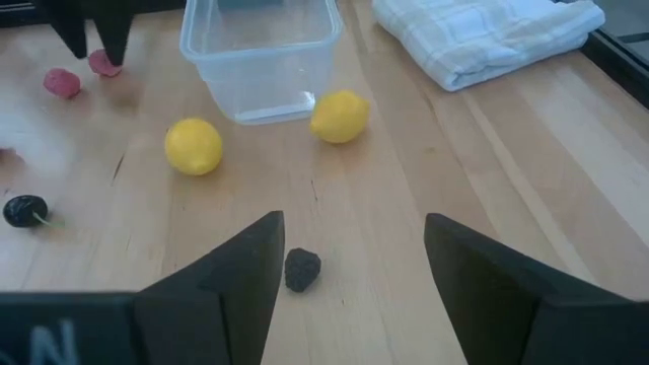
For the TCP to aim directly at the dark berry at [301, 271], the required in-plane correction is 26 mm left and 70 mm down.
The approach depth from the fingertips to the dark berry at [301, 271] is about 81 mm.
